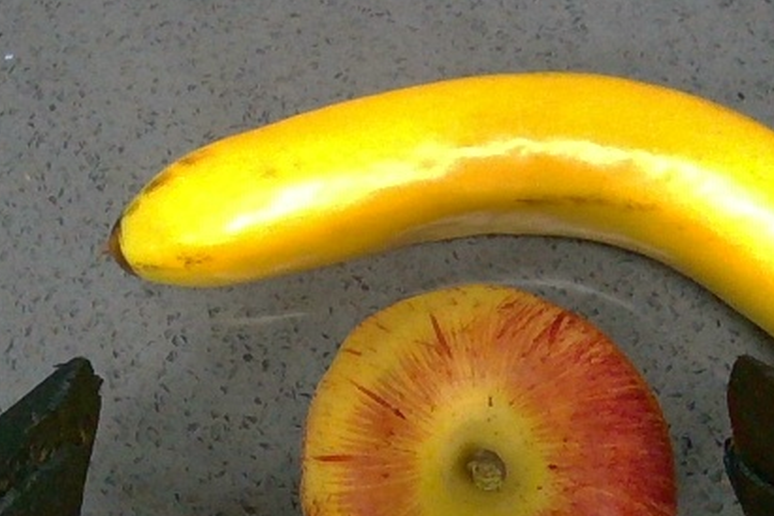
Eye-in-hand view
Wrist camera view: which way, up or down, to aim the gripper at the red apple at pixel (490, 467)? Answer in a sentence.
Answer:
The gripper should go down.
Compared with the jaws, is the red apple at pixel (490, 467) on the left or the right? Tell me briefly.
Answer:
Hmm, right.
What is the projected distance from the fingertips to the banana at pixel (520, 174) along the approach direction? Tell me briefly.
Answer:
Approximately 7.7 centimetres.
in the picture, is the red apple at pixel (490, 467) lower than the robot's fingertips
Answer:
Yes.
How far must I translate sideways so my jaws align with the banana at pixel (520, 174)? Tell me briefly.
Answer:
From here, 3.5 centimetres right.
